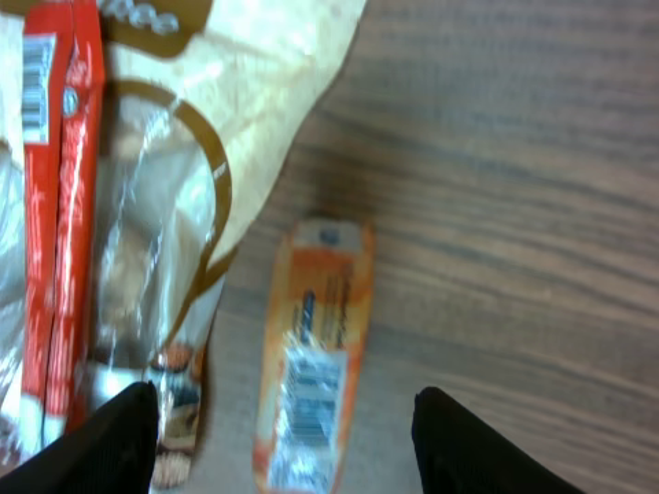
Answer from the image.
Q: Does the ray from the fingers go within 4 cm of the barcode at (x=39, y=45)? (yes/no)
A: no
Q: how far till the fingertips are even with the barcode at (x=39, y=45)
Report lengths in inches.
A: 2.9 in
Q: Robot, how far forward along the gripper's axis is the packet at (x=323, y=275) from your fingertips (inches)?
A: 1.0 in
